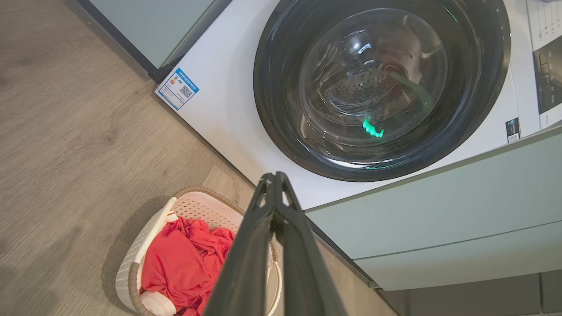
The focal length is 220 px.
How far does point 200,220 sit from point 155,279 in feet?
0.46

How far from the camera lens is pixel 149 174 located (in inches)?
19.84

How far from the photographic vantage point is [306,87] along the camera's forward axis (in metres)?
0.49

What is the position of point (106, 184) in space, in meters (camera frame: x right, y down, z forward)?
(-0.353, 0.066, 0.427)

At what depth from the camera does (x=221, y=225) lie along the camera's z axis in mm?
513

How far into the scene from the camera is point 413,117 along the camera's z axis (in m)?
0.48

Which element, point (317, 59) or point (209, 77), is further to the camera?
point (209, 77)

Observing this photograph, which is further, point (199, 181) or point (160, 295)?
point (199, 181)

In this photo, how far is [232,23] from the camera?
421 millimetres

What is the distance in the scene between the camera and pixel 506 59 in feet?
1.15

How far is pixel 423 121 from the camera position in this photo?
477mm

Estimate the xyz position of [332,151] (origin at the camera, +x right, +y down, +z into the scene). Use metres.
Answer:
(0.135, -0.001, 0.552)

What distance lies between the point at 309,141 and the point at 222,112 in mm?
238

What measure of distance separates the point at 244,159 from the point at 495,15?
61.2 cm

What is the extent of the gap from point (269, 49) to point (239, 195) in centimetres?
45.9

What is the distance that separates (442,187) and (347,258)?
1.917ft

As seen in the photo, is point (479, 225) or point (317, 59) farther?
point (479, 225)

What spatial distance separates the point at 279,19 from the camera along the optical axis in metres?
0.38

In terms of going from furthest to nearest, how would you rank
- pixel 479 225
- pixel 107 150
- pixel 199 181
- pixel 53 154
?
pixel 479 225 → pixel 199 181 → pixel 107 150 → pixel 53 154

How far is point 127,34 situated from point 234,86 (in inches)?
11.06

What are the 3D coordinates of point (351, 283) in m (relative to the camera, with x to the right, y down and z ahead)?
(0.357, 0.661, 1.069)

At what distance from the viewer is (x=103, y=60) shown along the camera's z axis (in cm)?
52.5

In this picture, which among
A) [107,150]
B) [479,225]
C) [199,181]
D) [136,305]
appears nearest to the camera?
[136,305]
